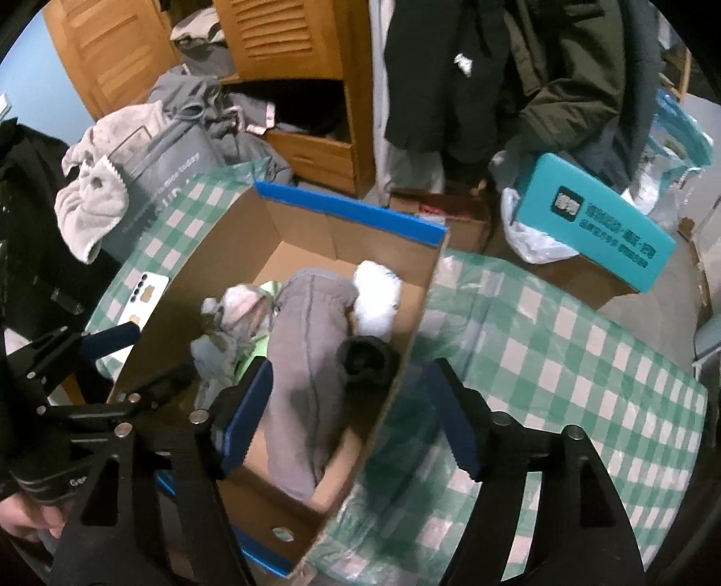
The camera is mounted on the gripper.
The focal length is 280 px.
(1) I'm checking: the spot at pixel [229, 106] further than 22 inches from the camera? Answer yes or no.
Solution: yes
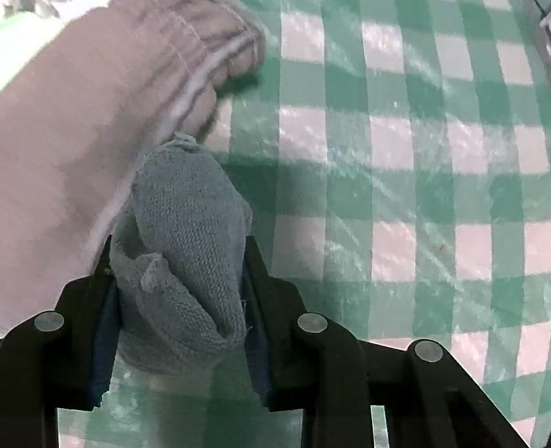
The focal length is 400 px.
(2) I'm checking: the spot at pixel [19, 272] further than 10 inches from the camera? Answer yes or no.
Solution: no
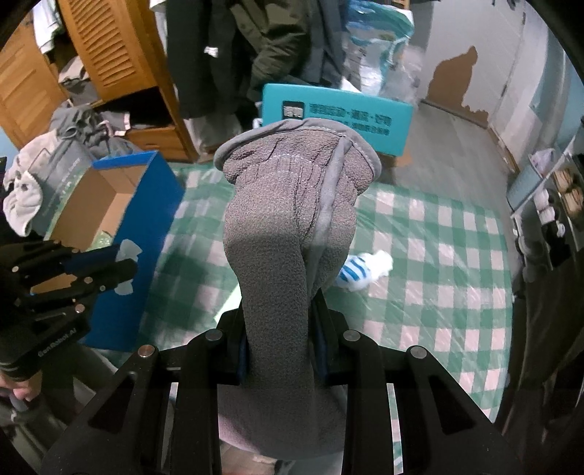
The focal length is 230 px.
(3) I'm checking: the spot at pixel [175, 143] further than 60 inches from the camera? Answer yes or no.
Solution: no
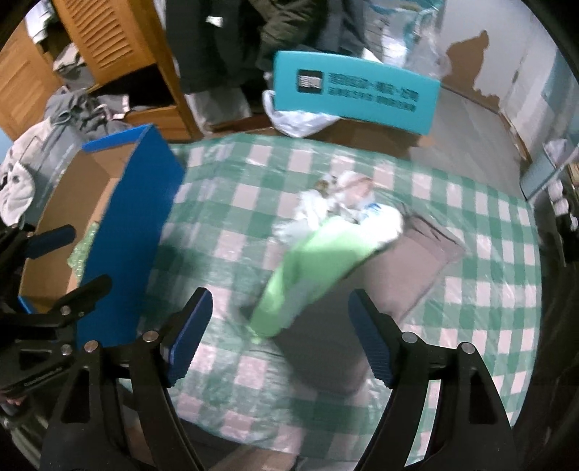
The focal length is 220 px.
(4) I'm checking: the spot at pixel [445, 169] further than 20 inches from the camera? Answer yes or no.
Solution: yes
